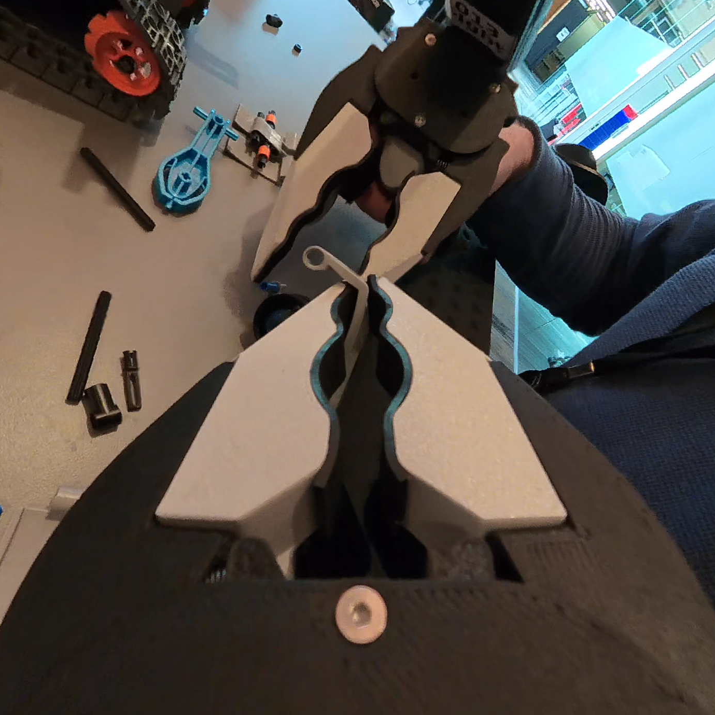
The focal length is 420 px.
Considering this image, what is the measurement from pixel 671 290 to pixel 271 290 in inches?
10.37

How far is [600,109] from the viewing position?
416.1cm

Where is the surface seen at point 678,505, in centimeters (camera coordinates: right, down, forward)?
(13.8, 6.2, 18.4)

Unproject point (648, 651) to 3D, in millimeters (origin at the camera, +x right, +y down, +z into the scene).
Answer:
(34, 34, 52)

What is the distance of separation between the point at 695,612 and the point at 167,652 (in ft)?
0.21

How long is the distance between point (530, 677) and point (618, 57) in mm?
6314

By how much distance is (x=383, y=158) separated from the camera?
0.23m

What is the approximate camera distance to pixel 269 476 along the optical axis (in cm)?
7.2

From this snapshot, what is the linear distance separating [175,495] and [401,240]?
0.17 m

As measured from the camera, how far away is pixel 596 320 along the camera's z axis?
41.9 cm

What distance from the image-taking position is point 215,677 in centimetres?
4.8

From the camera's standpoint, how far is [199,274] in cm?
20.7

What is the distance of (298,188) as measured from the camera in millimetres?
204

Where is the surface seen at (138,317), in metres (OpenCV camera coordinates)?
(-0.093, -0.019, 0.179)

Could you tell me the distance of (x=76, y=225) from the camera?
0.18 meters

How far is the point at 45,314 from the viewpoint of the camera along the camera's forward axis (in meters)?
0.16

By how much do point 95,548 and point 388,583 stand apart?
4.2cm

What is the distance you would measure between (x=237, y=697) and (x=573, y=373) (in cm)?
27.5
